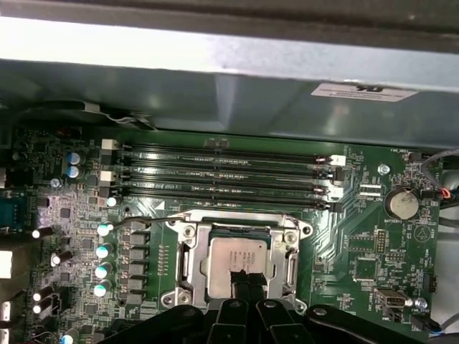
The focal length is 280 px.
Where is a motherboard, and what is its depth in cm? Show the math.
Location: (335, 220)
Endpoints: (4, 235), (436, 235)
Apparent size = 436 − 4 = 432 px
Actual size ≈ 30.3 cm
Distance = focal length × actual size / apparent size = 280 × 30.3 / 432 = 19.6 cm
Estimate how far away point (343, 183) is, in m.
0.18
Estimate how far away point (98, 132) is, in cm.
19.7
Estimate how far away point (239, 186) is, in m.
0.20
